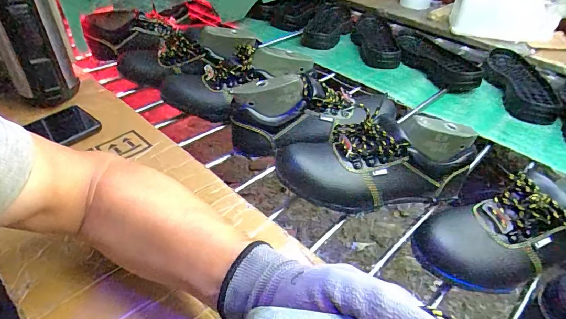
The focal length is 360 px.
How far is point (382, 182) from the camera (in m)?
0.43
